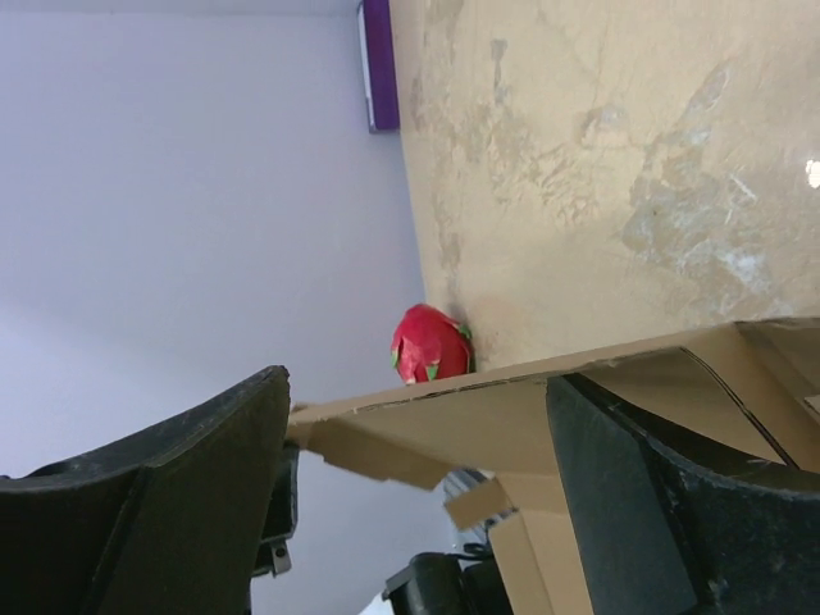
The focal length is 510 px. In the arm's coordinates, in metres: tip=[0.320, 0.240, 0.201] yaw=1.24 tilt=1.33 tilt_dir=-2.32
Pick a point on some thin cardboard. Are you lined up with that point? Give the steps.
Thin cardboard: pixel (707, 374)
Where the gripper would land if lowered vertically: (493, 363)
Gap right in the image ~ 0.033 m
Gap up in the image ~ 0.009 m (measured parallel to the ground, though from here the point appears below the landing spot)
Image right, in the arm's axes = (cos(yaw), sin(yaw)) = (cos(1.24), sin(1.24)) = (0.325, 0.946)
Image up, in the arm's axes = (-sin(yaw), cos(yaw)) = (-0.946, 0.325)
Move = gap right * image right + gap up * image up = 0.033 * (0.325, 0.946) + 0.009 * (-0.946, 0.325) = (0.002, 0.034) m
Goal = tip + move = (0.320, 0.240) + (0.002, 0.034) = (0.322, 0.274) m
Length of the move = sqrt(0.002**2 + 0.034**2) = 0.034 m
Lined up (within 0.02 m)? 0.034 >= 0.02, so no
